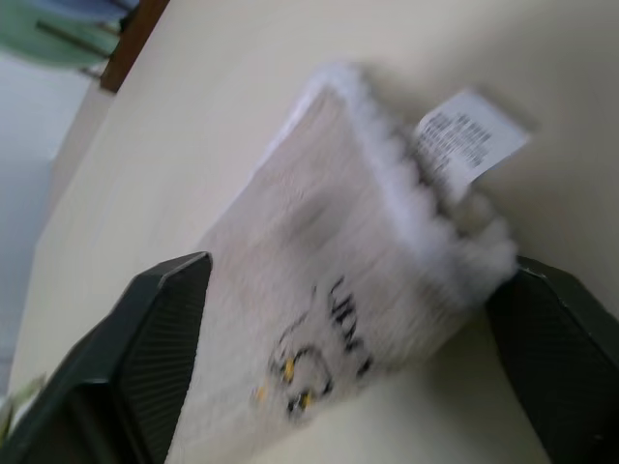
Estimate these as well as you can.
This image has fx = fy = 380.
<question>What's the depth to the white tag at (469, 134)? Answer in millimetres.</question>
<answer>Depth: 98 millimetres.</answer>
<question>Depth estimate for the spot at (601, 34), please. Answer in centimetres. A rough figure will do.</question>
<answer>9 centimetres.</answer>
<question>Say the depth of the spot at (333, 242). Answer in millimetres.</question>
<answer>Maybe 112 millimetres.</answer>
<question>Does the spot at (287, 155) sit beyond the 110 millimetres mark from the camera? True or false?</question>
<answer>true</answer>
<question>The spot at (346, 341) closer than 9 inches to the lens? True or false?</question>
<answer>true</answer>
